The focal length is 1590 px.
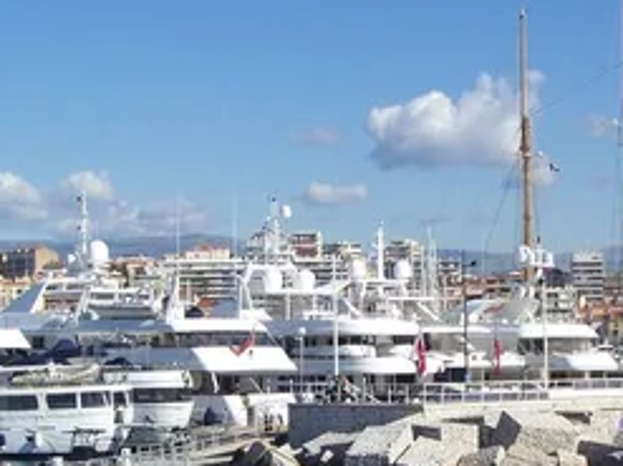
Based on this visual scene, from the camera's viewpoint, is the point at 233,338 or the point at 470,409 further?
the point at 233,338

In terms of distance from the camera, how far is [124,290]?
2779 inches

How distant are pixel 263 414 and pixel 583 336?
1583 cm

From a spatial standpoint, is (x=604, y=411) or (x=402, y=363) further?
(x=402, y=363)

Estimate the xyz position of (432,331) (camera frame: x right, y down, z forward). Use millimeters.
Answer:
(5278, 4292, 68988)

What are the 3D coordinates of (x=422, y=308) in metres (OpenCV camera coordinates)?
(5.07, 3.46, 72.37)

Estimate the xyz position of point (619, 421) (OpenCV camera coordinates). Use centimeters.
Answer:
(988, 606, 5042)

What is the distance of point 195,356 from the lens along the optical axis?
204 ft

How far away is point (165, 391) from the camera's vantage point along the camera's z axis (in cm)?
6077

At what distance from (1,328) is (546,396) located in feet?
87.0

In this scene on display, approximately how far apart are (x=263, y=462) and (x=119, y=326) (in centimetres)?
2036

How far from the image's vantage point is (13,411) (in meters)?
56.0

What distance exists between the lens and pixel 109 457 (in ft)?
175

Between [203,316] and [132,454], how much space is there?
2041cm

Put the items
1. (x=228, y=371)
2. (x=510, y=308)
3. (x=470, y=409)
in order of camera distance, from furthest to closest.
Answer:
(x=510, y=308) → (x=228, y=371) → (x=470, y=409)

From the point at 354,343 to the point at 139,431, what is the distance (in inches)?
474

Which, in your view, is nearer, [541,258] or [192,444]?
[192,444]

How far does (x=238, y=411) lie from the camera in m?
59.9

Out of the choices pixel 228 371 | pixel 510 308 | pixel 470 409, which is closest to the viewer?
pixel 470 409

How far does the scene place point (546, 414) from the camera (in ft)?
161

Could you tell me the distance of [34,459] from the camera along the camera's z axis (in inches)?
2178

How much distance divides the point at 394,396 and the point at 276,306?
1364 cm

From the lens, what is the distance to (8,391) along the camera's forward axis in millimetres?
56197
